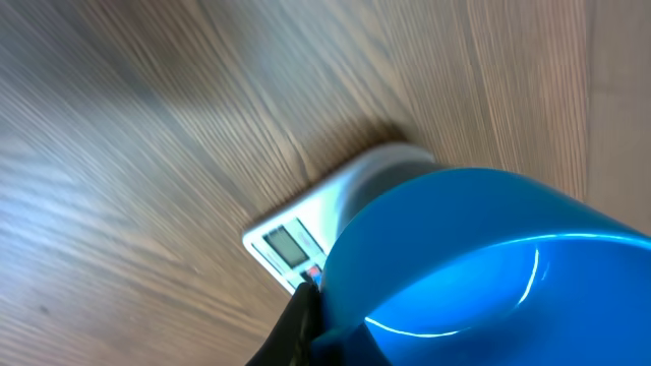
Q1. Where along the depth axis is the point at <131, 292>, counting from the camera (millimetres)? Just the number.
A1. 326

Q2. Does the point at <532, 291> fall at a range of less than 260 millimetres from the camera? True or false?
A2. True.

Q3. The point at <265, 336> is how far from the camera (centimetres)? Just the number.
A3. 43.3

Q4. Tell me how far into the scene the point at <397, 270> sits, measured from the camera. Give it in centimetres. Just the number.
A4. 6.9

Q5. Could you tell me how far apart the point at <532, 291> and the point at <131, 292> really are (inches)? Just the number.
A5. 13.7

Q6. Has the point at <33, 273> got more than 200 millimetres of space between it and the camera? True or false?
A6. True.

